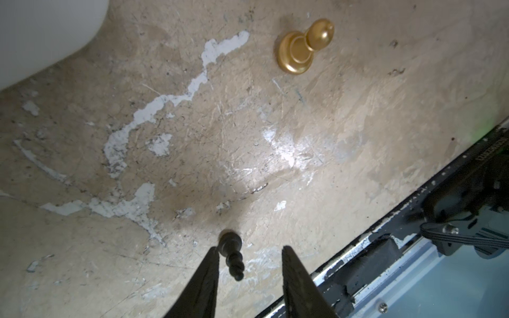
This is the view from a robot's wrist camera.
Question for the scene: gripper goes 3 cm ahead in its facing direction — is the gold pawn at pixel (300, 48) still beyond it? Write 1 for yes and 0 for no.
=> 1
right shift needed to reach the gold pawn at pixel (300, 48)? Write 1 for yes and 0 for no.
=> 1
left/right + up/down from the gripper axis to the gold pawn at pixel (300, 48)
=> 3.0 cm right and 9.4 cm up
